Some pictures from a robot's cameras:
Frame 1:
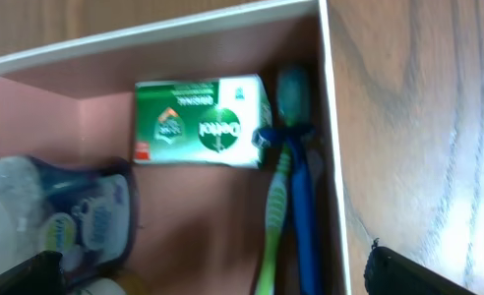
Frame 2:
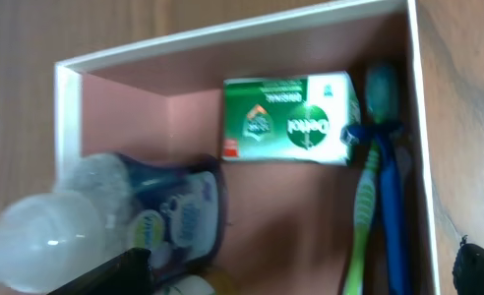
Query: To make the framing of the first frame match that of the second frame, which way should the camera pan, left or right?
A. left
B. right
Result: A
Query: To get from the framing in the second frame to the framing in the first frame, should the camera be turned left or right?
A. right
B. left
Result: A
